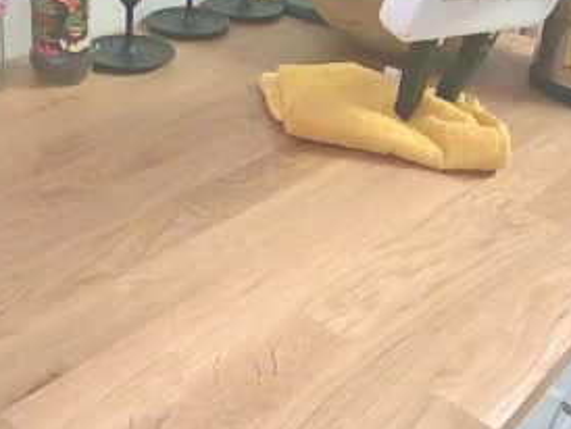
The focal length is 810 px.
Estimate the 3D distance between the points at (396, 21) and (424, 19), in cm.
2.2
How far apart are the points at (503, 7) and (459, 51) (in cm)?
6.3
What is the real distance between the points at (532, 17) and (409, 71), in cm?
12.8
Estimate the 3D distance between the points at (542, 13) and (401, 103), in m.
0.16
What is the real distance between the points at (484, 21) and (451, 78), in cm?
7.8
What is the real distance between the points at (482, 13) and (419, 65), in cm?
7.0
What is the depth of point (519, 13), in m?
0.74
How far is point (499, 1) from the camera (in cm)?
71.5
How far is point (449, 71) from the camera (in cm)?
78.4
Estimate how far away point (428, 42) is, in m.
0.72
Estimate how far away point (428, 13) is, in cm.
67.1
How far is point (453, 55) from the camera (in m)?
0.78
